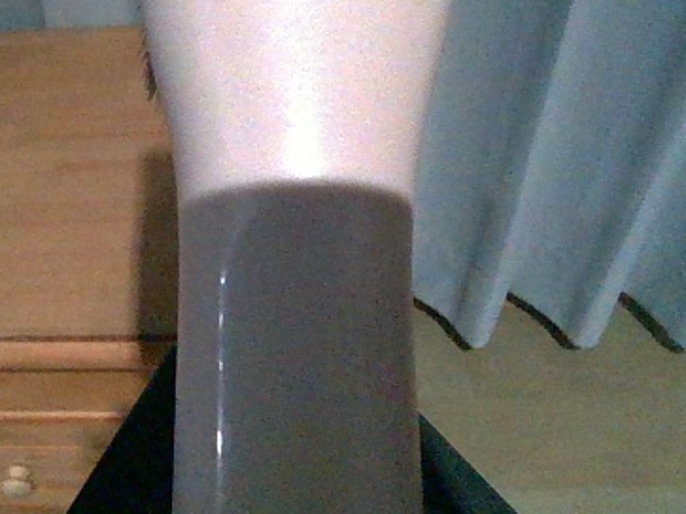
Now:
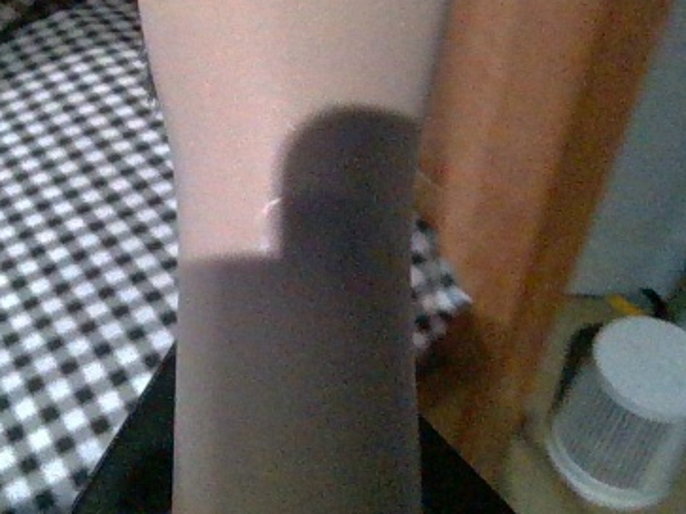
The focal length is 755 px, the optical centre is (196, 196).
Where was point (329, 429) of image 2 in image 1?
on the gripper
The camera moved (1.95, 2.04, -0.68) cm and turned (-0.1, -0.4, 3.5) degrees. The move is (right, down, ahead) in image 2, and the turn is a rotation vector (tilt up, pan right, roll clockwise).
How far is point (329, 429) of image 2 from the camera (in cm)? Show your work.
Same point in image 1: it moves with the camera, so can't triangulate
Depth ≈ 6.6 cm
